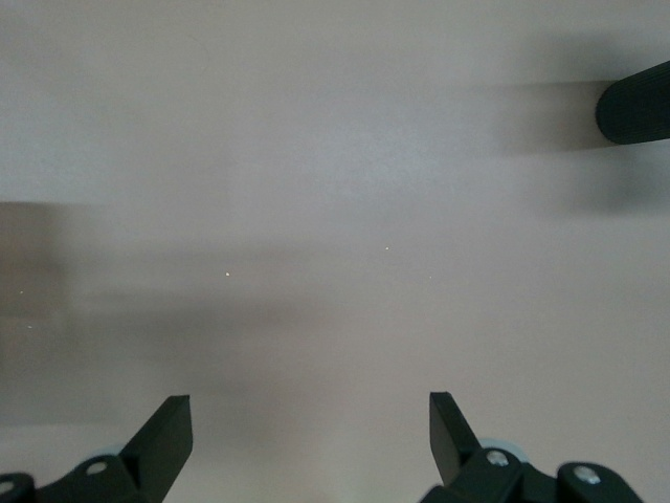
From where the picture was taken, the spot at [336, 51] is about 574 mm away.
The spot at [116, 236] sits 601 mm from the camera.
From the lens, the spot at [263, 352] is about 634 mm away.
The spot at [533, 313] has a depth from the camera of 640 mm.
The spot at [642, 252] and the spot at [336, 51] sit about 562 mm from each other.
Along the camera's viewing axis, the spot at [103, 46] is 562 mm out.
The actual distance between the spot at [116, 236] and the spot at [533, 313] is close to 653 mm.
